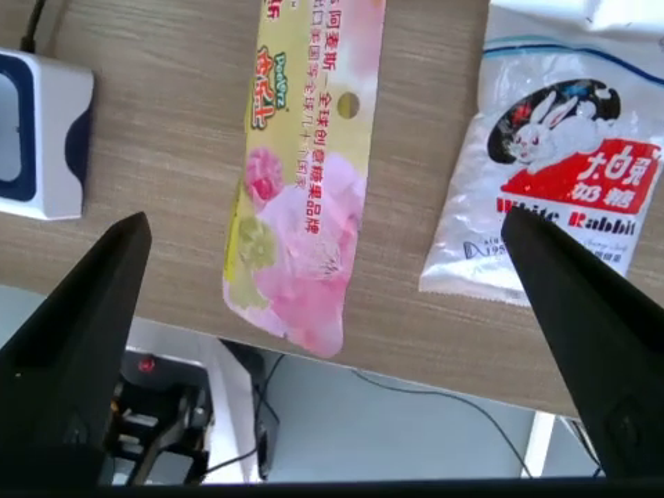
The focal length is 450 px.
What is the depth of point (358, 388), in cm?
116.5
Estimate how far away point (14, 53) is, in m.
0.26
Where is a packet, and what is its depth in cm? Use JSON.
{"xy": [295, 226], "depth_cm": 15.7}
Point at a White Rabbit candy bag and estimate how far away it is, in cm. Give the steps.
Position in the image: (596, 64)
Edges: (474, 119), (663, 168)
Apparent span = sqrt((663 - 474)^2 + (168 - 119)^2) = 195 px
True span ≈ 11.5 cm
Distance = focal length * true span / apparent span = 450 * 11.5 / 195 = 26.5 cm
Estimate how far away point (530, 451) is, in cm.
113.4
